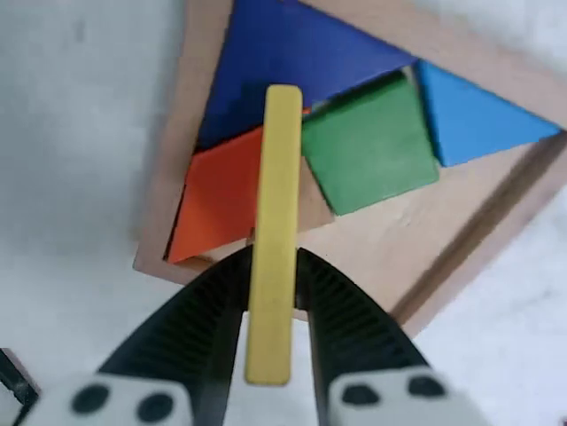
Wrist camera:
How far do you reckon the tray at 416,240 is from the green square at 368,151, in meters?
0.047 m.

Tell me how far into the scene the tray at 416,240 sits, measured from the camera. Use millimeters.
148 mm.

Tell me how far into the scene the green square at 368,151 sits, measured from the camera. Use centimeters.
11.8 cm.

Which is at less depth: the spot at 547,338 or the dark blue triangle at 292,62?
The dark blue triangle at 292,62.

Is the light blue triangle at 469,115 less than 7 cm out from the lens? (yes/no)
No.

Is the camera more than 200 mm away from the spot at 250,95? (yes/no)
No.

